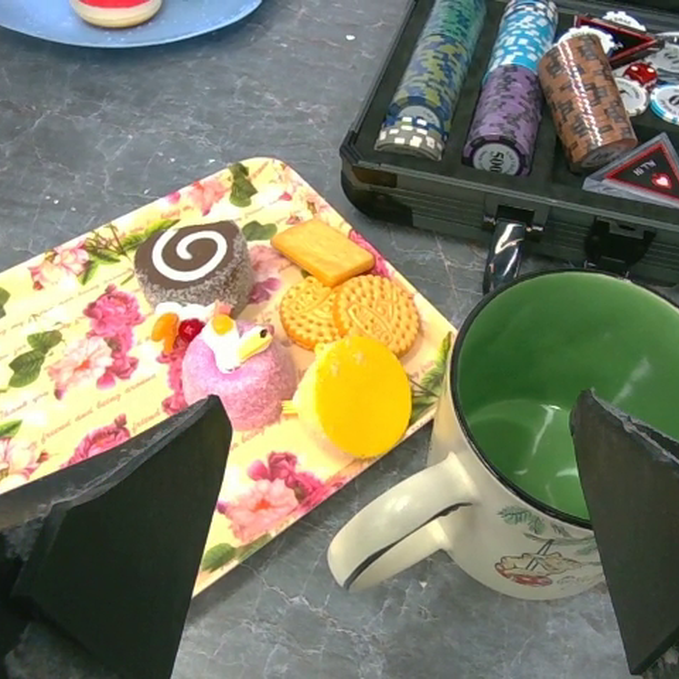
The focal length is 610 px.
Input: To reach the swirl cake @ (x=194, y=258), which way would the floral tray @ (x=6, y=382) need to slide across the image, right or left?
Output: Right.
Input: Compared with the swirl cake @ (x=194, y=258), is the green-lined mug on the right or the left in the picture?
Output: Right.
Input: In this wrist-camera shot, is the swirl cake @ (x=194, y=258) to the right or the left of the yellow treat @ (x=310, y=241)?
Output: Left.
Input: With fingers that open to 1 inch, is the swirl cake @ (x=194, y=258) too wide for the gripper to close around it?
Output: Yes.
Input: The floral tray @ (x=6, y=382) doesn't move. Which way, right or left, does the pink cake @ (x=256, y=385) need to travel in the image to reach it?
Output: Left.
